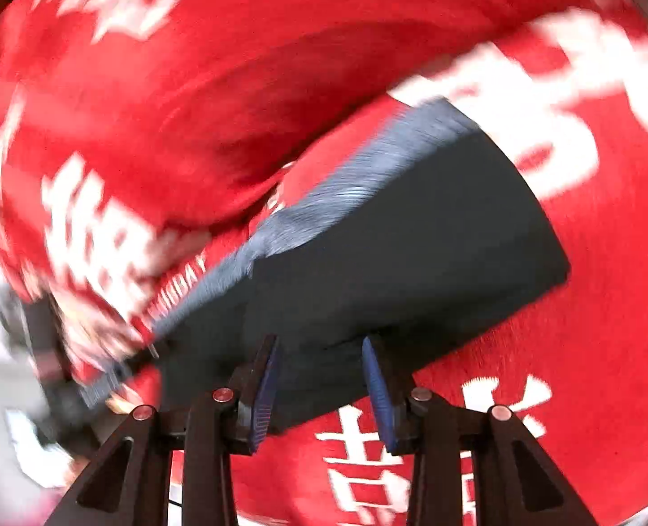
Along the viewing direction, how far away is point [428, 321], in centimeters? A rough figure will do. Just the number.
17
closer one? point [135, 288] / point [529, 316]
point [529, 316]
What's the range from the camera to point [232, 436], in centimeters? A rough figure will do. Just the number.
6
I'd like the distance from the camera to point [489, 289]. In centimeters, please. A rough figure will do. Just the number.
15
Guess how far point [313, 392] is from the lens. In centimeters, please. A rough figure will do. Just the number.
22
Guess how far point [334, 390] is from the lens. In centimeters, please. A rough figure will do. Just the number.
21
